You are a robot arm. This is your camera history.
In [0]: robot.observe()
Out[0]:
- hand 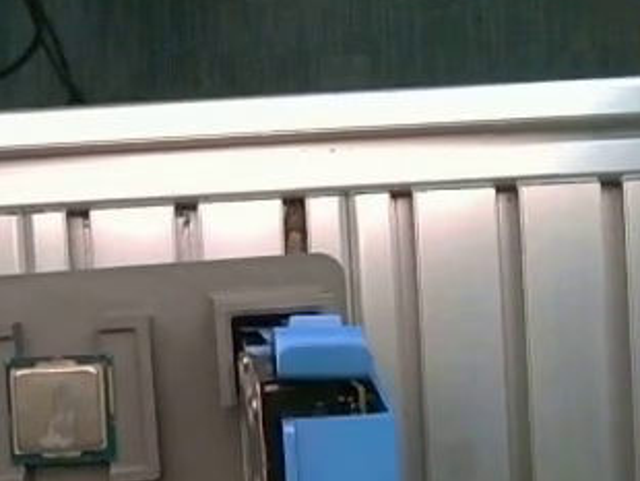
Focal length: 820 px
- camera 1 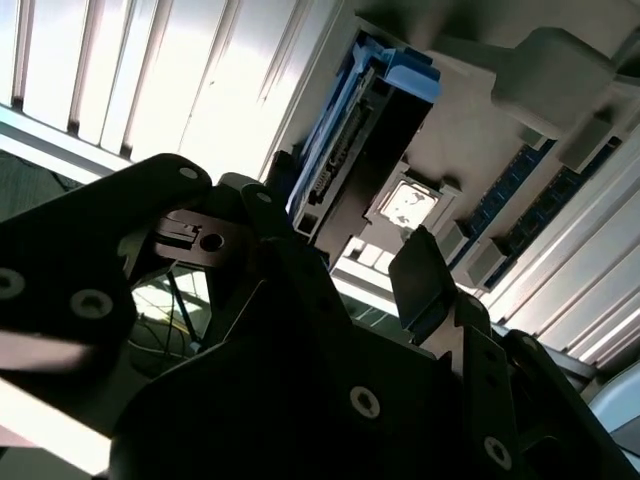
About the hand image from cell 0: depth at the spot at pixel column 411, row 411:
12 inches
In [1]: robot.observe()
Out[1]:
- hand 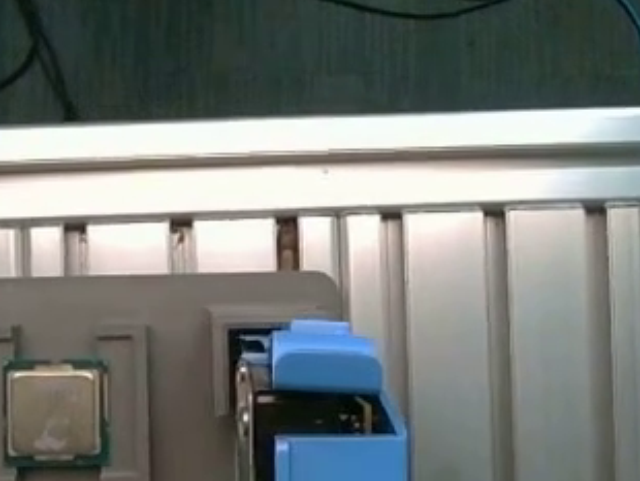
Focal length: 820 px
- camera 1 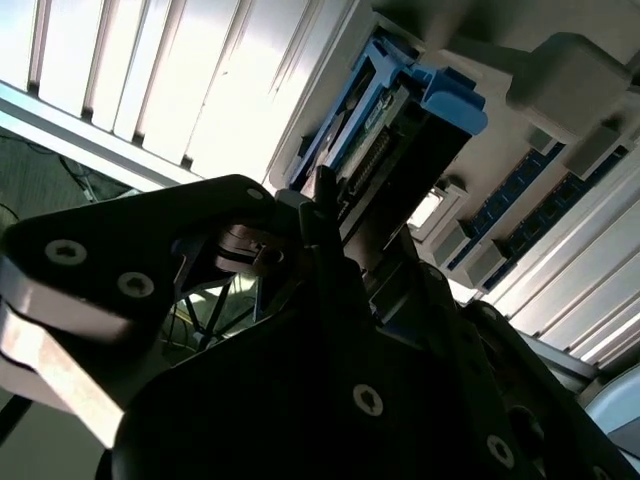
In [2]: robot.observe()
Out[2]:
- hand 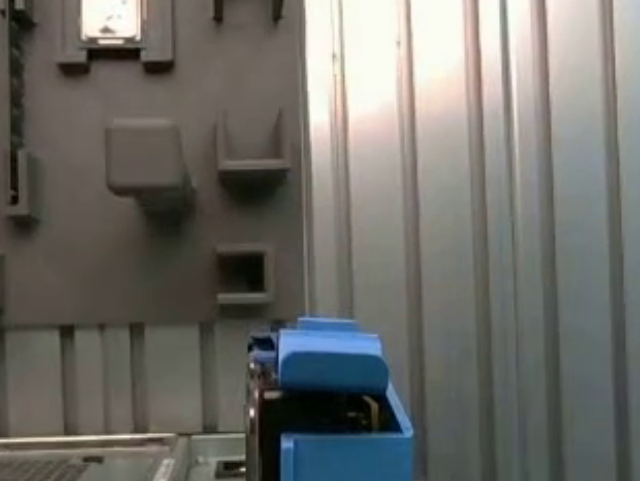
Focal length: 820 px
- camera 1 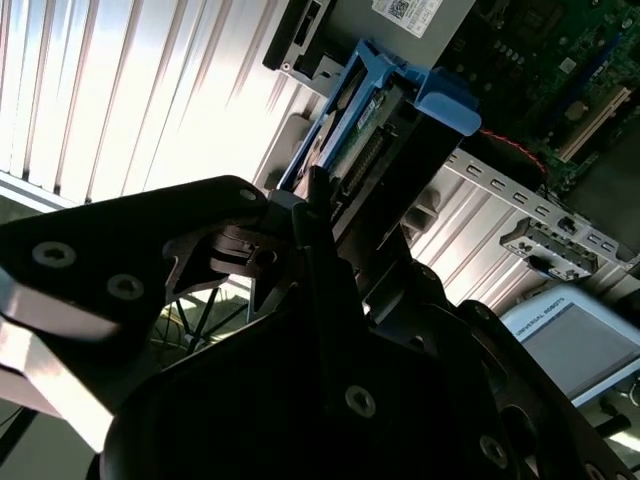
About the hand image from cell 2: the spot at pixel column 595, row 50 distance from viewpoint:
20 inches
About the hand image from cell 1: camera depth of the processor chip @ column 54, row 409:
11 inches
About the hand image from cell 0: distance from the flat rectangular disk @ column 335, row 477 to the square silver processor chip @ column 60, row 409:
6 inches
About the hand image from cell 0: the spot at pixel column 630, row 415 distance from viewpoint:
12 inches
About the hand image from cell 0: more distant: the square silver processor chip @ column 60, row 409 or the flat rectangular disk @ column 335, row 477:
The square silver processor chip
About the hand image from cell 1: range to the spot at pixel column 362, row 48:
46 inches
